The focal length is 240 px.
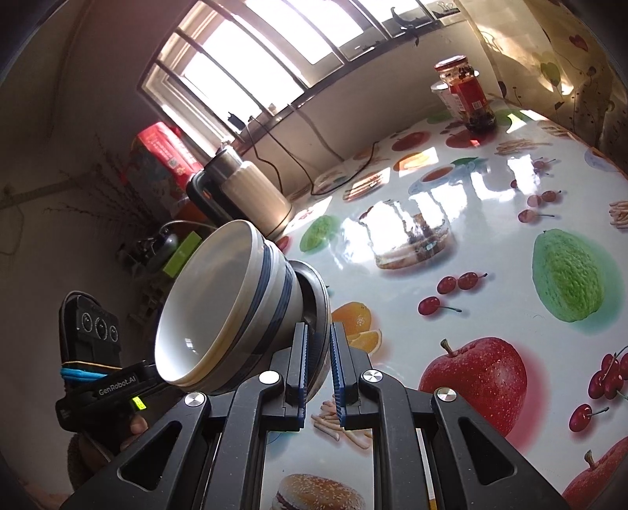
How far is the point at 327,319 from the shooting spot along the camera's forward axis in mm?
127

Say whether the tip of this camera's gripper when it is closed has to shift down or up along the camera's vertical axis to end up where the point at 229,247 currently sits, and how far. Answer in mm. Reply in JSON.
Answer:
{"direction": "up", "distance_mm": 50}

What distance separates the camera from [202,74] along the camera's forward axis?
1.811 ft

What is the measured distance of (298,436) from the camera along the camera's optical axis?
0.187 m

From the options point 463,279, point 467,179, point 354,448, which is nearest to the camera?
point 354,448

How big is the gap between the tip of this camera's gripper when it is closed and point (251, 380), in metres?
0.058

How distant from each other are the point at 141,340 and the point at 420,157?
1.273 metres

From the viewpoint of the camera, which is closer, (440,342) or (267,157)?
(440,342)

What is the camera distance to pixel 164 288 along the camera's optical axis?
29.33 inches

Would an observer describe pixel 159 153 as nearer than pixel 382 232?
No

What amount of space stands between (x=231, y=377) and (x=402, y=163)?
439mm

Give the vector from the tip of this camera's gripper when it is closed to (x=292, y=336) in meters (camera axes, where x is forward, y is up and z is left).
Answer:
(-0.009, 0.001, 0.012)

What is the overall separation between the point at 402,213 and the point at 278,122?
0.528 meters

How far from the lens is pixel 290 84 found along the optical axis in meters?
0.543

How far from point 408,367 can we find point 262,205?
1.512 feet

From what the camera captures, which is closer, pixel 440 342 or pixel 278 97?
pixel 440 342

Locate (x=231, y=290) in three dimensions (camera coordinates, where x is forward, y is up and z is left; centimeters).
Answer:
(16.7, -1.7, 5.9)

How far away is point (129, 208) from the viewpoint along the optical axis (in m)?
0.822

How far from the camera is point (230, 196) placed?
49.5 cm

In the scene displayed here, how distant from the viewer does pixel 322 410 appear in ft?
0.634

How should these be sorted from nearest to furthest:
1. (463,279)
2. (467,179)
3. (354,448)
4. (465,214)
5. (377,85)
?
(354,448)
(463,279)
(465,214)
(467,179)
(377,85)

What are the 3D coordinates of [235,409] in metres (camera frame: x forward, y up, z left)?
(0.061, -0.043, 0.024)

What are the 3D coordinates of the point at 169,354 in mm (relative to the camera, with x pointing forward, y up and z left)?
(135, -60, 98)

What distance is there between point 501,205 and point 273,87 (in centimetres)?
66.9

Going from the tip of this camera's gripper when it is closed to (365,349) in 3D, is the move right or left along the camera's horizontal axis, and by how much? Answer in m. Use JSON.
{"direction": "right", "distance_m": 0.047}

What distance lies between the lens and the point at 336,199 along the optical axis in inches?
18.70

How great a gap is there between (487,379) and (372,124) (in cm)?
63.8
